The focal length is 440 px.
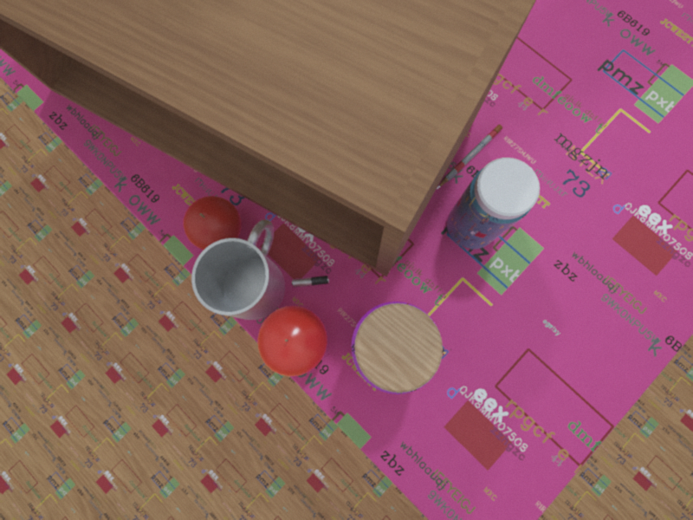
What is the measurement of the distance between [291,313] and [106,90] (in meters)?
0.402

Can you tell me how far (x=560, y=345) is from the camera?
0.525 metres

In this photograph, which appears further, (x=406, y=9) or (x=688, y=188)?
(x=688, y=188)

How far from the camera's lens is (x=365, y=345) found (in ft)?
1.254

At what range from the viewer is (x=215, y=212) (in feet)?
1.659

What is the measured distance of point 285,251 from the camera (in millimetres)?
557

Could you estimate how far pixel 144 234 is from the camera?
4.200 feet

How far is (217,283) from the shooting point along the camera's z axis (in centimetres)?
52.5

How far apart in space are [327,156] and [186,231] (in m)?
0.251

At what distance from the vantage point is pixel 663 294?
53.3 centimetres

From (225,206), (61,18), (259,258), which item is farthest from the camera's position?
(259,258)

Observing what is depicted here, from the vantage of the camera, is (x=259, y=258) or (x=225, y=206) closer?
(x=225, y=206)

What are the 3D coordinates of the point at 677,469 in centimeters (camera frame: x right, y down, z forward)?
(84.7, 53.5, 112.1)

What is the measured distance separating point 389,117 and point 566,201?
32.9 centimetres

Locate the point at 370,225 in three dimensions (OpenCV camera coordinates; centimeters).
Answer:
(2.9, -4.2, 54.3)

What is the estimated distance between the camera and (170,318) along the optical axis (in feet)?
4.044

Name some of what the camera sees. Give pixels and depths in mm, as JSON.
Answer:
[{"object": "pencil", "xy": [471, 154], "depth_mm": 565}, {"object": "jar", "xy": [397, 347], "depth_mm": 381}, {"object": "battery", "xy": [310, 281], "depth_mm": 538}]

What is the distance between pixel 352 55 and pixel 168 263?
3.478 feet
